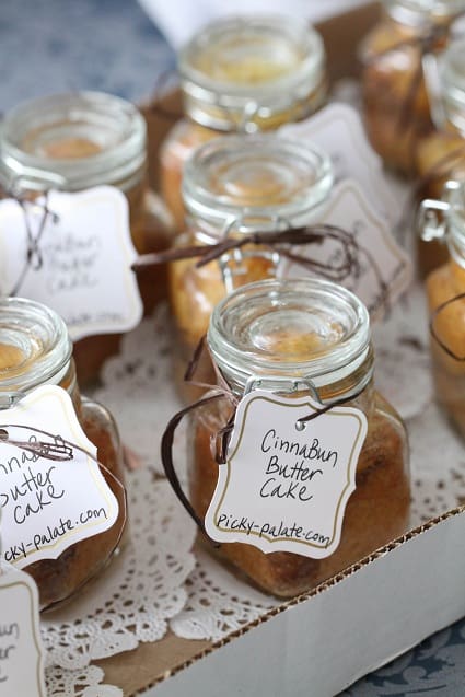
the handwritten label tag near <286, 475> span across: 2.1 inches
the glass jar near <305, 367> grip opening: 2.7 inches
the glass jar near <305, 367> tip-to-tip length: 4.0 inches
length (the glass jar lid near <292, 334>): 2.2 inches
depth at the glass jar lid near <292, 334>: 24.4 inches
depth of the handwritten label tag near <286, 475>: 23.8 inches
